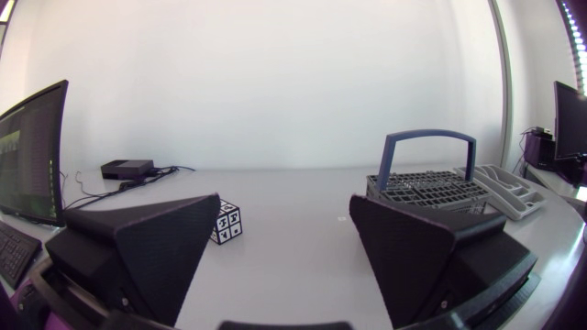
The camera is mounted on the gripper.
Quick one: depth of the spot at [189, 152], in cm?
80.1 cm
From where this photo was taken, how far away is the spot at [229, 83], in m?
0.751 m
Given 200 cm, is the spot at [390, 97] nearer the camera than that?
Yes
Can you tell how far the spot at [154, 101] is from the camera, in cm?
75.1 cm
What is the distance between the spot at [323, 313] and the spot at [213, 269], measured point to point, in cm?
18.4 cm
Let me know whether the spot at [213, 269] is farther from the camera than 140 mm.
Yes
